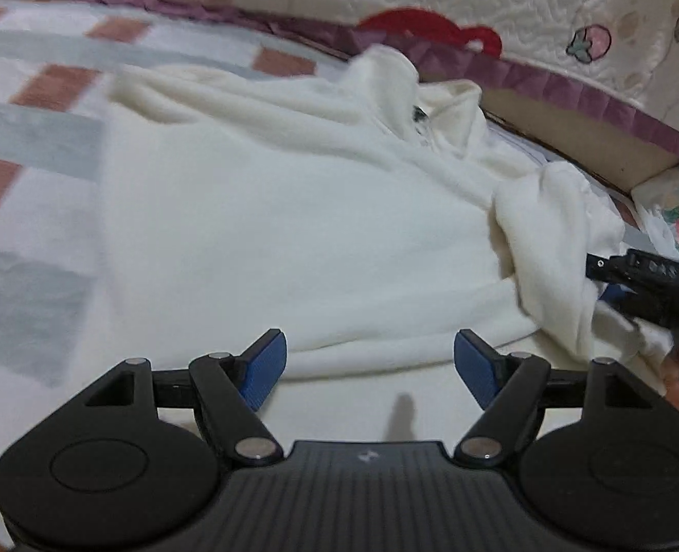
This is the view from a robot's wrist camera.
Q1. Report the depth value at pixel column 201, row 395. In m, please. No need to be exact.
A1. 0.08 metres

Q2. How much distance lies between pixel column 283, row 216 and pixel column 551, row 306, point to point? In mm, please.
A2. 195 millimetres

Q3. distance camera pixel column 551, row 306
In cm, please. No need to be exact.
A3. 25 centimetres

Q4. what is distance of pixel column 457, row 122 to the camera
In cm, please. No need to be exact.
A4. 35 centimetres

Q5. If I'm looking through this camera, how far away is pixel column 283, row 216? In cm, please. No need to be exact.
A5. 22 centimetres

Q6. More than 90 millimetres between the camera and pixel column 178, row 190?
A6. yes

